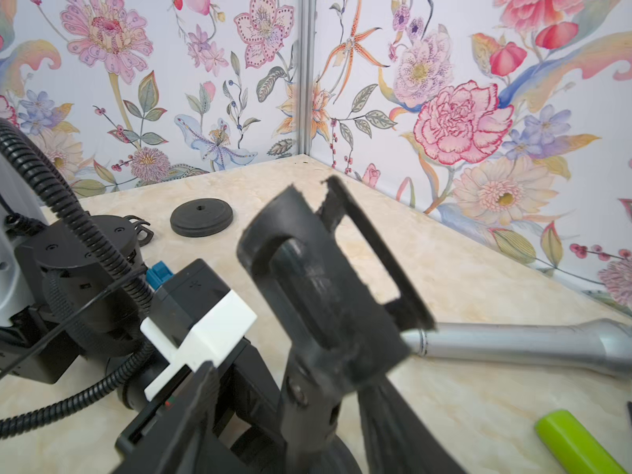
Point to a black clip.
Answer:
[326,263]

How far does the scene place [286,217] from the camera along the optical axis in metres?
0.064

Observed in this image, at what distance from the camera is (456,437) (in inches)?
9.49

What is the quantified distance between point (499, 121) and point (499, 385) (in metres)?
0.355

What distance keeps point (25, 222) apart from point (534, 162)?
1.913 ft

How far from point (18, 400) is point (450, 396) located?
15.59 inches

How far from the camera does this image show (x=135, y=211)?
1.607ft

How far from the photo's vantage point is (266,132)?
30.09 inches

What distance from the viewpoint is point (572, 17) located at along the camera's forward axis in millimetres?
352

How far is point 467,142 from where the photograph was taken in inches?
19.10

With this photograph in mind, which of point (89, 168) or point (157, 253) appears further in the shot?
point (89, 168)

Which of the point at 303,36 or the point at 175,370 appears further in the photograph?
the point at 303,36

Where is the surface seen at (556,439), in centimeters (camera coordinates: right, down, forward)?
(18.1, 14.4, 23.1)

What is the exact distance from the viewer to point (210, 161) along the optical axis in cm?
70.6

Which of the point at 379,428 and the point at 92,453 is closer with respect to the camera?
the point at 379,428

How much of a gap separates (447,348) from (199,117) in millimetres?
680

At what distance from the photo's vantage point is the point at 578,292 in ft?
1.300

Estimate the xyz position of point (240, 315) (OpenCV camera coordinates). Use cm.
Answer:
(-3.9, 3.7, 13.4)
